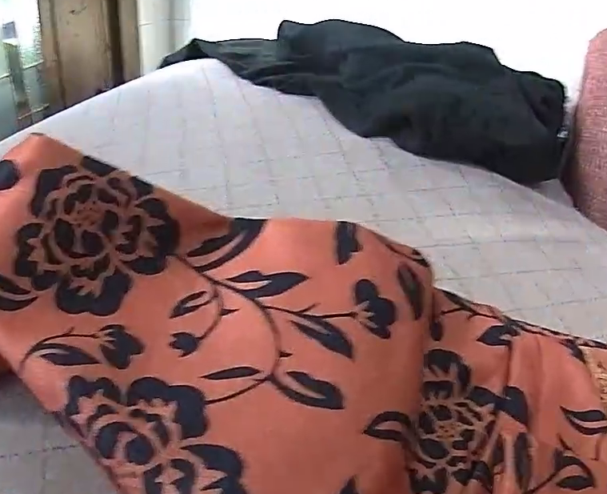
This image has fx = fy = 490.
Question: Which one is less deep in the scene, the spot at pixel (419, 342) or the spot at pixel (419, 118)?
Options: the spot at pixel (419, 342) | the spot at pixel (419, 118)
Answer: the spot at pixel (419, 342)

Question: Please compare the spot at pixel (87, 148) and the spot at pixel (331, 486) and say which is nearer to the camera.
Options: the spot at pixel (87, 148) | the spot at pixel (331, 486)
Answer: the spot at pixel (331, 486)

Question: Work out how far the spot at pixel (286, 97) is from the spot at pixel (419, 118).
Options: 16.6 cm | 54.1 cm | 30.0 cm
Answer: 16.6 cm

